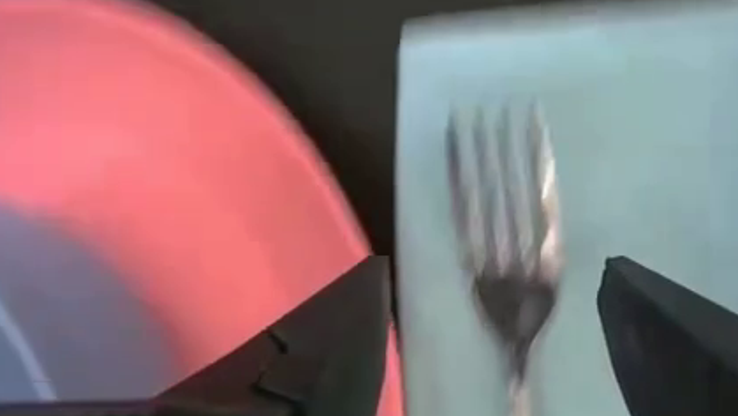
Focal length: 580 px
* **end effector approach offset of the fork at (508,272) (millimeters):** 54
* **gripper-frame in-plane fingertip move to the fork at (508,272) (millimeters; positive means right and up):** 5, -26
